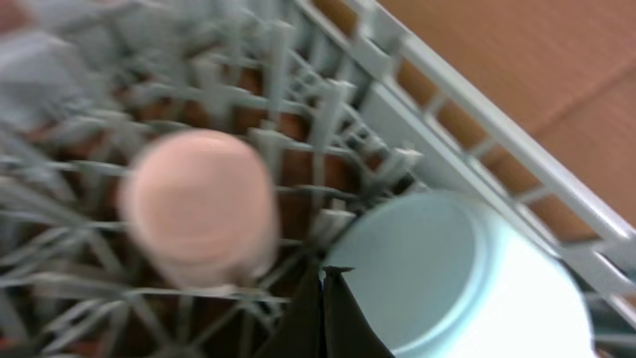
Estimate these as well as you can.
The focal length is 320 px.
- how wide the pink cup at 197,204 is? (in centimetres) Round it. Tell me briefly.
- To fit around the pink cup at 197,204, the fingers should spread 6 cm.
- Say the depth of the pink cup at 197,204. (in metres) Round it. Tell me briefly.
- In this image, the depth of the pink cup at 197,204 is roughly 0.13 m.
